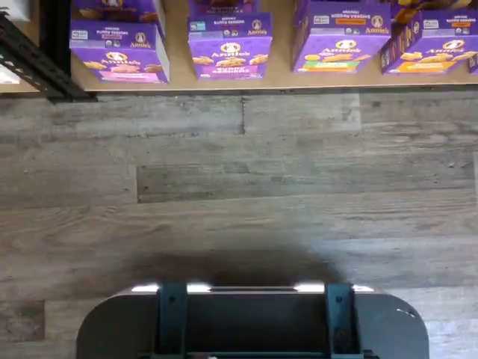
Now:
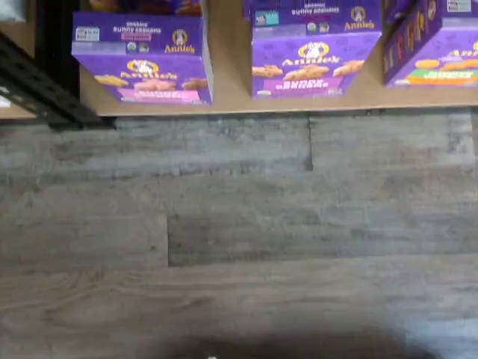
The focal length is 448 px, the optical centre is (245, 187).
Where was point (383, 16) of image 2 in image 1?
[292, 21]
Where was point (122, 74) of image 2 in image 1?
[103, 61]
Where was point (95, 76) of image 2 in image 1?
[84, 62]
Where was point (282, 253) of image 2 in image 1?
[221, 193]
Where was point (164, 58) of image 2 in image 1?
[130, 51]
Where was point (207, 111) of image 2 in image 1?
[165, 89]
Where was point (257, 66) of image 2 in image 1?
[195, 57]
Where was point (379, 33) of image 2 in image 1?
[270, 37]
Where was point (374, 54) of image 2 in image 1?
[285, 49]
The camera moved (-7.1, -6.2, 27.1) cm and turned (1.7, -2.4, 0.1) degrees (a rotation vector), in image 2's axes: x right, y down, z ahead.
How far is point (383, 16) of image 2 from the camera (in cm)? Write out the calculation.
Match in image 1: (292, 21)
Lens distortion: small
Without the rotation = (292, 21) rotated by (-1.7, 2.4, -0.1) degrees = (310, 35)
Disparity in x = 310 − 383 = -73 px
Pixels from centre = 310 − 245 = 65 px
Depth = (focal length × move right − pixels from centre × move ahead) / disparity = (448 × (-7.1) − 65 × 27.1) / (-73) = (-3180.8 − 1761.5) / (-73) = -4942.3 / (-73) = 67.7 cm
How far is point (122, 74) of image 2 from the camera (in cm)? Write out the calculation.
Match in image 1: (103, 61)
Lens distortion: small
Without the rotation = (103, 61) rotated by (-1.7, 2.4, -0.1) degrees = (124, 77)
Disparity in y = 77 − 74 = 3 px, too small to triangulate
Estimated depth ≈ 53.2 cm
